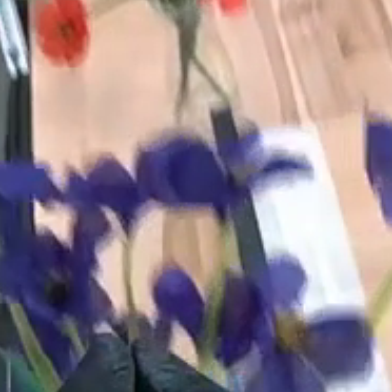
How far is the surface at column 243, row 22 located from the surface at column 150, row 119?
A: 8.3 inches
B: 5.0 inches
B: 5.0 inches
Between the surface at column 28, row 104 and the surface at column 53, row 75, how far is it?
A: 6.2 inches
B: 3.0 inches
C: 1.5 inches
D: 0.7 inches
C: 1.5 inches
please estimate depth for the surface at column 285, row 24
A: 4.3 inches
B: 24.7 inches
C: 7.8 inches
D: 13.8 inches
B: 24.7 inches
